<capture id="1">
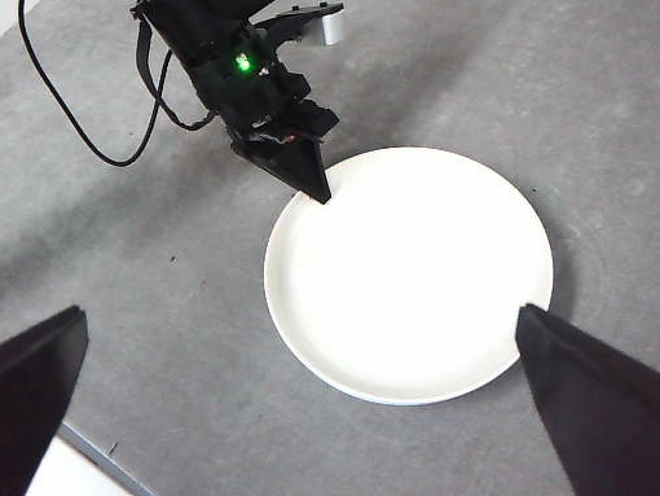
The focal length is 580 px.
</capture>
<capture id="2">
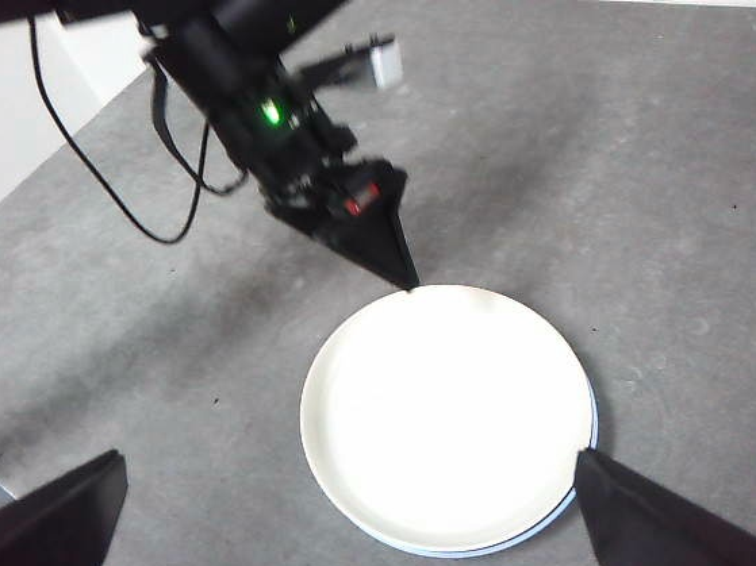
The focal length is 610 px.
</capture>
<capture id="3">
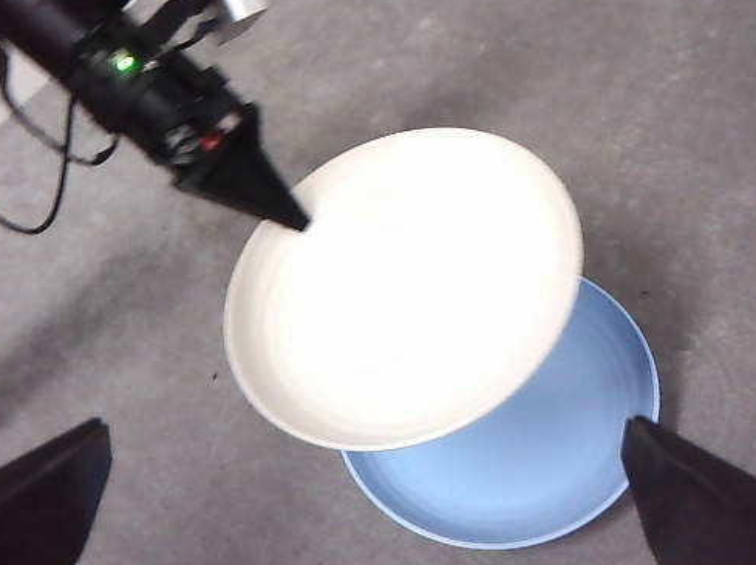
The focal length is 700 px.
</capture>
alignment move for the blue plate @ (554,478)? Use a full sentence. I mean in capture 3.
The alignment correction needed for the blue plate @ (554,478) in the end effector's frame is 110 mm right and 189 mm down.
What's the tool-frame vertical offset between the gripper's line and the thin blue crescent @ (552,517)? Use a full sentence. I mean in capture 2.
In the tool frame, the up-or-down offset from the tool line to the thin blue crescent @ (552,517) is 183 mm down.
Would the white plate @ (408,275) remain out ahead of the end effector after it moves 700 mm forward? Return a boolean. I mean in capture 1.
False
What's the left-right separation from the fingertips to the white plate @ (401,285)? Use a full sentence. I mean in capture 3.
Centering the tool tip on the white plate @ (401,285) calls for a sideways translation of 19 mm right.
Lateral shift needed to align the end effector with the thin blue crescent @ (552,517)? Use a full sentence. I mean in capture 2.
The left/right gap between the gripper fingers and the thin blue crescent @ (552,517) measures 127 mm right.
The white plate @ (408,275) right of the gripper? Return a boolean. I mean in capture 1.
True
